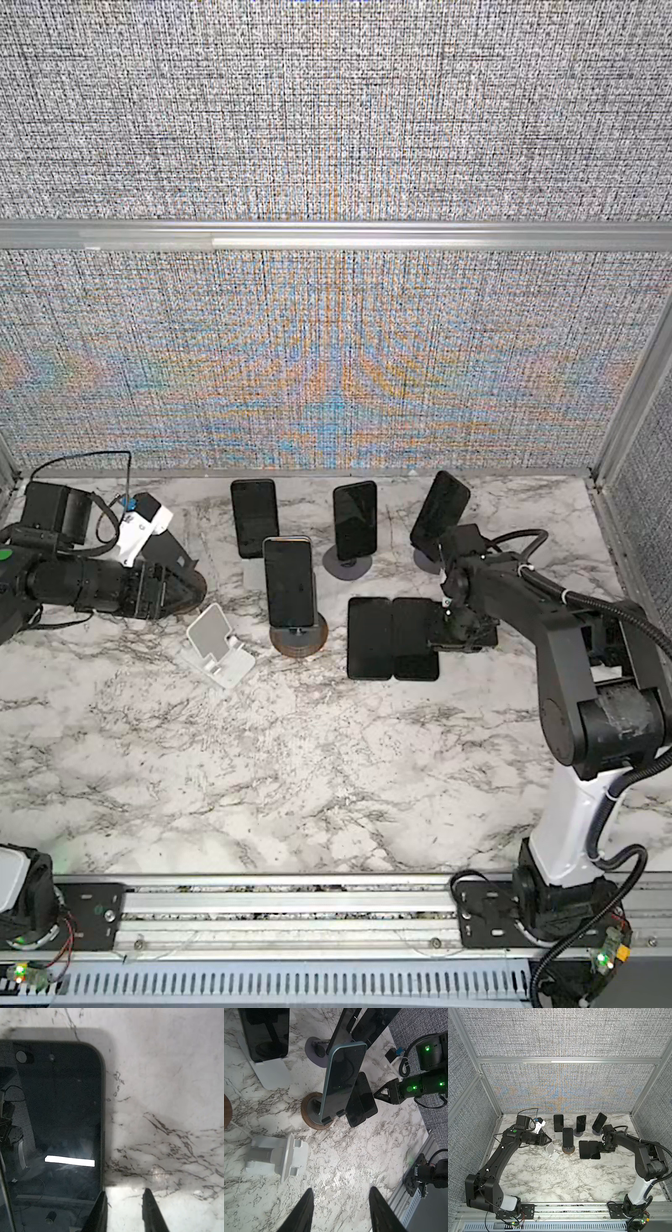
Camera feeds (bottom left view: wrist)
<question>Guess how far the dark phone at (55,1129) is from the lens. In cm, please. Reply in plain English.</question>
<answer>9.1 centimeters.</answer>
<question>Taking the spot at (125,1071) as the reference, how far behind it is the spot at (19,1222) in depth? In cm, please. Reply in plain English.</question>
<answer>It's 3.4 centimeters farther away.</answer>
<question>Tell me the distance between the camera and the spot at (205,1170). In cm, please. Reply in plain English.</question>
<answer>I'd say 9.2 centimeters.</answer>
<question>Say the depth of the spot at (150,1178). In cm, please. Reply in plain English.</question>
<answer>That's 9.9 centimeters.</answer>
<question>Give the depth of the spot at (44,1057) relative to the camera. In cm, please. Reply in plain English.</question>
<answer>It's about 8.0 centimeters away.</answer>
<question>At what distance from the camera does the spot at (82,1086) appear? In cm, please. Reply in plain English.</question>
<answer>8.1 centimeters or so.</answer>
